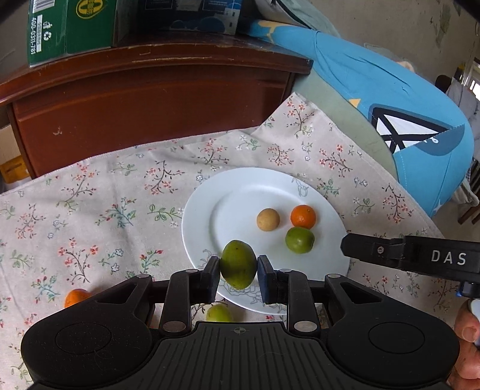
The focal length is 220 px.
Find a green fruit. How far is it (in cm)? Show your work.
Position in the image: (239, 259)
Opposite edges: (230, 285), (246, 243)
Apparent size = sqrt((246 - 230)**2 + (285 - 243)**2) = 45 px
Actual size ~ 3.1 cm
Distance = focal length * actual size / apparent size = 220 * 3.1 / 45 = 15.2 cm
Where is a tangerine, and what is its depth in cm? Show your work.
Position in the image: (302, 217)
Opposite edges: (290, 213), (316, 218)
Apparent size = sqrt((316 - 290)**2 + (218 - 213)**2) = 26 px
Actual size ~ 3.2 cm
Distance = focal length * actual size / apparent size = 220 * 3.2 / 26 = 27.1 cm
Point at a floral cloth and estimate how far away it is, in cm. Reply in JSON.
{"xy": [100, 221], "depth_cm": 22.7}
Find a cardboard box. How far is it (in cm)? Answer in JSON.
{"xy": [207, 20], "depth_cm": 36.1}
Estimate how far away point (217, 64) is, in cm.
25.5
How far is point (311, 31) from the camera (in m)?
0.307
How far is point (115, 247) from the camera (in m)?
0.213
